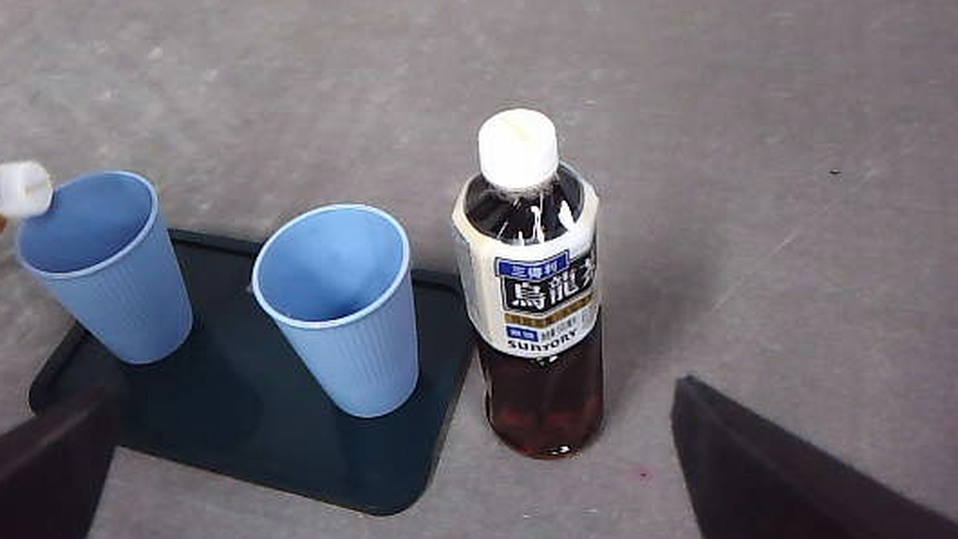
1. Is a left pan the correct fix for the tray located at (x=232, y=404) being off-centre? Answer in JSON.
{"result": "yes"}
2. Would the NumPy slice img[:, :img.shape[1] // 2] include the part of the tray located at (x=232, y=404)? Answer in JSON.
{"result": "yes"}
